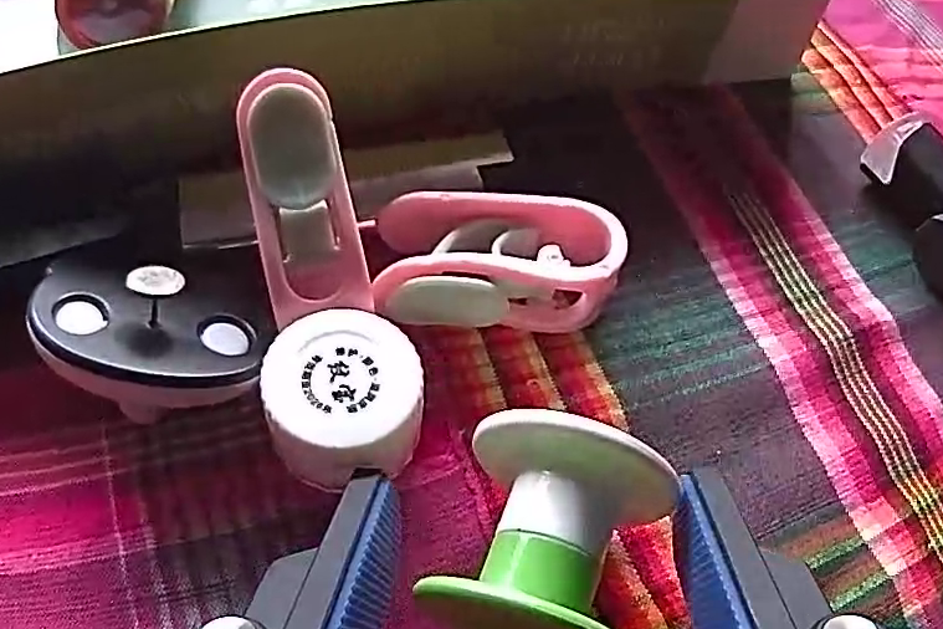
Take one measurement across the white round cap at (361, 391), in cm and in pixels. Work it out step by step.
Actual span ≈ 2.6 cm
Edges: (266, 417), (422, 375)
Span in pixels = sqrt((422 - 266)^2 + (417 - 375)^2) = 162 px
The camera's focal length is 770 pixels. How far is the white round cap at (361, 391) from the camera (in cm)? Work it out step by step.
Depth = focal length * actual span / span in pixels = 770 * 2.6 / 162 = 12.4 cm
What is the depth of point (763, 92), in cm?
21.6
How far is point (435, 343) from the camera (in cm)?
14.9
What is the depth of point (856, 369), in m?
0.16
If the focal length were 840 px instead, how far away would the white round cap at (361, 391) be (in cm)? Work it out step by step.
Depth = focal length * actual span / span in pixels = 840 * 2.6 / 162 = 13.5 cm
